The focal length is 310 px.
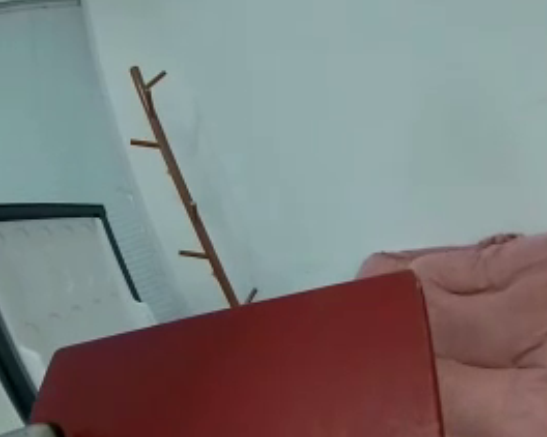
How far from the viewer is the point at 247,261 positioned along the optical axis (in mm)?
1229

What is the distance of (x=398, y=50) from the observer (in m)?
0.601

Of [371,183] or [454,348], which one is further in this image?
[371,183]

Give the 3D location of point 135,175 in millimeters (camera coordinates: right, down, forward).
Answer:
(-508, -175, 1167)

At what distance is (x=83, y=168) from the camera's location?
1090 mm

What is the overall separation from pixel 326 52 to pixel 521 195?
53.7cm

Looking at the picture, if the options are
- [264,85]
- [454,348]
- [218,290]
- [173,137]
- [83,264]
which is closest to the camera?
[454,348]

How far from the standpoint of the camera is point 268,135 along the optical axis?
967 mm

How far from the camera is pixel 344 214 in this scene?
79.8 cm

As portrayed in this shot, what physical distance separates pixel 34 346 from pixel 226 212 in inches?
34.67

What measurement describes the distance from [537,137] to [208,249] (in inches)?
34.83

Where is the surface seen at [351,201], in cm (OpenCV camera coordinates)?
(19.0, -4.5, 77.3)

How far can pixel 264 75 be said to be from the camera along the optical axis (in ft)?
3.047

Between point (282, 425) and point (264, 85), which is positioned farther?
point (264, 85)

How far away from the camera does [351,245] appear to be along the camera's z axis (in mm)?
798

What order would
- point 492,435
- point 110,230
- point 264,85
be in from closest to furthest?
point 492,435 → point 110,230 → point 264,85

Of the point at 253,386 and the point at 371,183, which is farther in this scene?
the point at 371,183

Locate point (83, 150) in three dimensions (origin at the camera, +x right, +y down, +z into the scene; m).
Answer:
(-0.684, -0.274, 1.106)

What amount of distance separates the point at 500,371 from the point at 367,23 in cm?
73.6

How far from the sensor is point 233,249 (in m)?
1.269

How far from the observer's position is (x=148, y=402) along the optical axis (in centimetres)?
10.5

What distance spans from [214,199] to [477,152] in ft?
3.212

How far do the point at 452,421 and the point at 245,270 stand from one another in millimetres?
956
